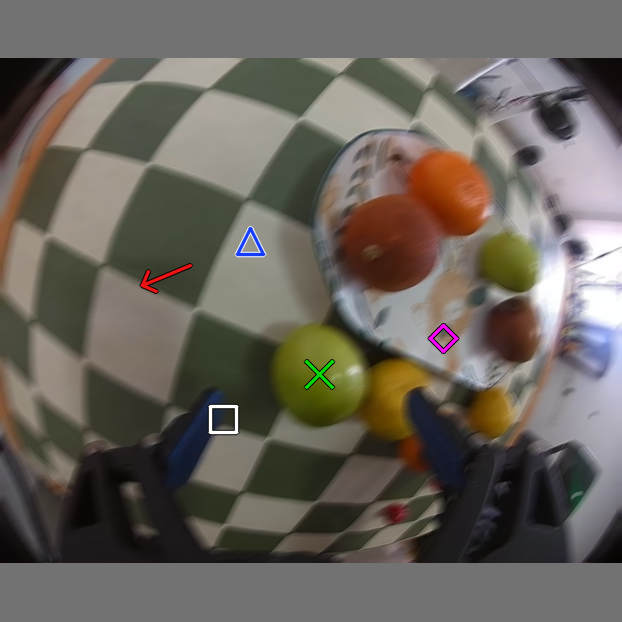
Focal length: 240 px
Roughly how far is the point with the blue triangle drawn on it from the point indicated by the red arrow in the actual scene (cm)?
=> 7.5 cm
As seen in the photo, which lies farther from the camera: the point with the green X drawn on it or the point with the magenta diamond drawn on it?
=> the point with the magenta diamond drawn on it
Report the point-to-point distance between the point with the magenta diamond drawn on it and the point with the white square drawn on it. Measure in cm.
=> 18.3 cm
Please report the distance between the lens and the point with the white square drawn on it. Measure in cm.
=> 15.2 cm
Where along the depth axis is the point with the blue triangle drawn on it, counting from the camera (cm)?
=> 13.5 cm
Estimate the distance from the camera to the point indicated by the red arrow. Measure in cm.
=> 12.1 cm
